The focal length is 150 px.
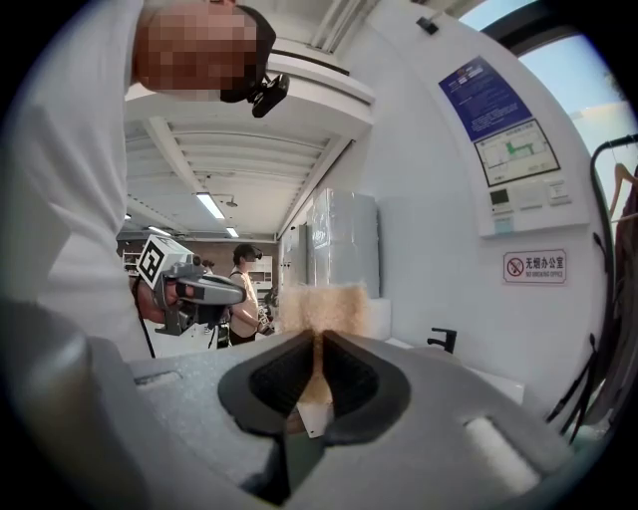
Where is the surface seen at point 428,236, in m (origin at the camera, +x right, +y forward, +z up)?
(0.546, 0.667, 0.095)

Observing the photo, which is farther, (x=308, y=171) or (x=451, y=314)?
(x=308, y=171)

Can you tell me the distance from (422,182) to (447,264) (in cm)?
44.7

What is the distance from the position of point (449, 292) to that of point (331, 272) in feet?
1.96

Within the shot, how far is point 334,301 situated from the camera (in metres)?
0.12

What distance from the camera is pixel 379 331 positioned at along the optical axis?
0.81 m

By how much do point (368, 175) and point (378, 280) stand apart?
0.82 metres

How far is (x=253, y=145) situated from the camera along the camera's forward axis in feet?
5.02

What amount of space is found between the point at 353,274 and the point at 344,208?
0.40m

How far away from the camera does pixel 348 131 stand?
43.44 inches

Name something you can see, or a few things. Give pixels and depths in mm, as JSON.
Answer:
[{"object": "sponge", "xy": [321, 308], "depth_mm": 114}]

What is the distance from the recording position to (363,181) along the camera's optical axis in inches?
45.94

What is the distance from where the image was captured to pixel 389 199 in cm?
91.0

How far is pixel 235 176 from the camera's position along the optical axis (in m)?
2.15

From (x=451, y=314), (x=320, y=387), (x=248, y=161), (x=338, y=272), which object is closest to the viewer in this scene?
(x=320, y=387)

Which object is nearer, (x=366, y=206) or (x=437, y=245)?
(x=437, y=245)

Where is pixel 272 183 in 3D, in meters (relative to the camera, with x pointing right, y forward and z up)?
(-0.854, 2.474, 1.278)

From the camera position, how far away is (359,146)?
1196 millimetres
